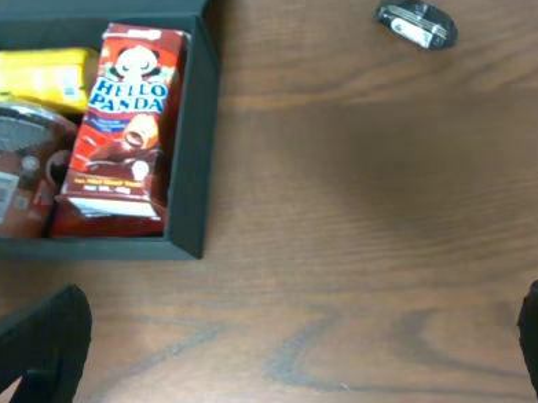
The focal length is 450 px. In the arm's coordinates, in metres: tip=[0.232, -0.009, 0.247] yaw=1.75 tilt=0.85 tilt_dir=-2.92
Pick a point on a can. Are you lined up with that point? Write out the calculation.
Can: pixel (10, 180)
Going straight down, the gripper lands at: (319, 343)
Gap right in the picture ≈ -0.222 m
Gap up in the picture ≈ 0.105 m
Picture right, in the arm's axes = (cos(yaw), sin(yaw)) = (cos(1.75), sin(1.75)) = (-0.178, 0.984)
Picture up, in the arm's axes = (-sin(yaw), cos(yaw)) = (-0.984, -0.178)
Move = gap right × picture right + gap up × picture up = -0.222 × (-0.178, 0.984) + 0.105 × (-0.984, -0.178) = (-0.064, -0.237) m
New position = tip + move = (0.232, -0.009) + (-0.064, -0.237) = (0.168, -0.246) m
Length of the move = √((-0.064)² + (-0.237)²) = 0.245 m
Lined up (within 0.02 m)? 0.245 ≥ 0.02, so no
